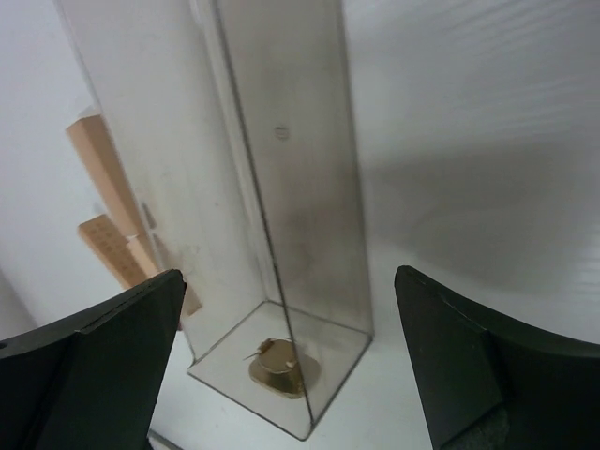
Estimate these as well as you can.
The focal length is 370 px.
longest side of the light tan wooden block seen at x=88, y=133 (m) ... 0.092
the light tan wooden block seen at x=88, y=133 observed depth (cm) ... 26.6
